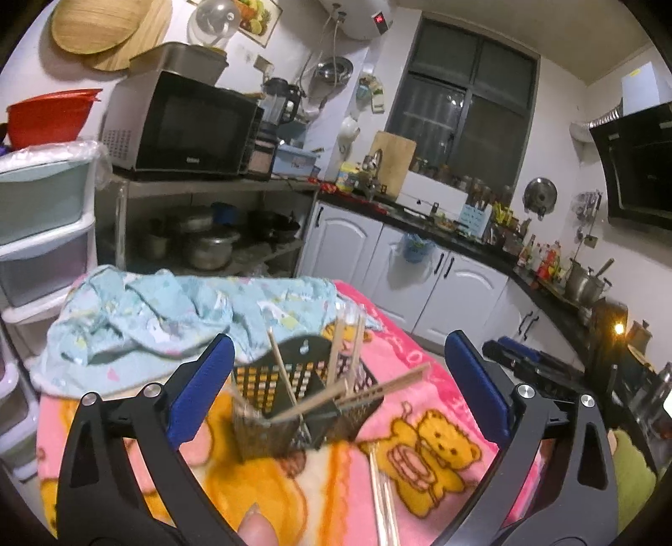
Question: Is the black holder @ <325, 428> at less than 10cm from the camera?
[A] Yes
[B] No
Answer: [B]

